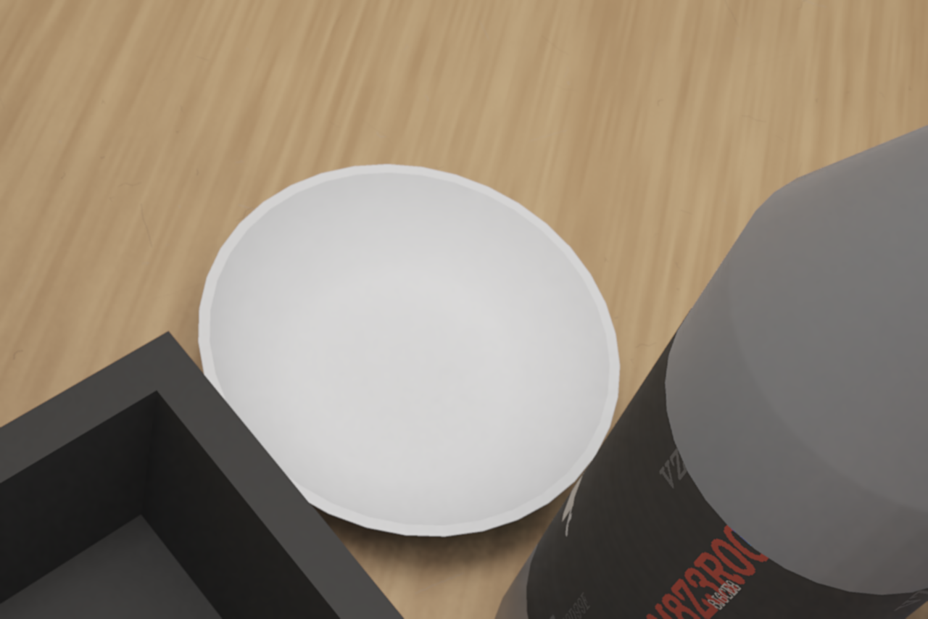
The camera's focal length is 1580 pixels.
Q: Say whether the bowl near x=411, y=349 is located less than 10 inches from the camera that shot this.
A: no
Q: Estimate the depth separation of the spot at x=523, y=84 relative to the spot at x=29, y=403. I need it in inches.
A: about 4.1 inches
Q: From the bowl near x=411, y=349, how far is the spot at x=300, y=13? I need it in inches.
A: about 5.4 inches
Q: Identify the one closer to the camera: the spot at x=300, y=13 or the spot at x=819, y=170.
A: the spot at x=819, y=170
Q: Range to the spot at x=416, y=403? I need it in inches.
A: about 18.6 inches
Q: camera to the spot at x=623, y=354 distance pls
I need it in inches.
A: about 19.8 inches
Q: Estimate the real-world distance between the spot at x=356, y=67 and the spot at x=416, y=403. I need it in inches.
A: about 5.2 inches
Q: How far back from the lens is the spot at x=356, y=67? I need it in inches.
A: about 21.3 inches
